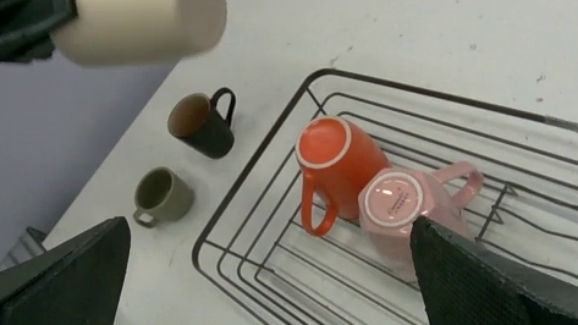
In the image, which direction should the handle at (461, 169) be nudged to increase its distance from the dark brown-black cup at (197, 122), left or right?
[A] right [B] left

[A] right

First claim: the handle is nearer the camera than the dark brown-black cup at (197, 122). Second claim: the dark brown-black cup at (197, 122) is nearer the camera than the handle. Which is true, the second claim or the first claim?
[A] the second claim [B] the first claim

[B] the first claim

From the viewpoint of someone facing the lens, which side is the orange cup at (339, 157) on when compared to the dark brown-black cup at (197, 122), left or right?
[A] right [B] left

[B] left

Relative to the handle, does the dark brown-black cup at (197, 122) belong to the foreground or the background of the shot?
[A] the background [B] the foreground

[A] the background

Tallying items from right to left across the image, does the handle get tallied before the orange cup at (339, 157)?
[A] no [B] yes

[B] yes

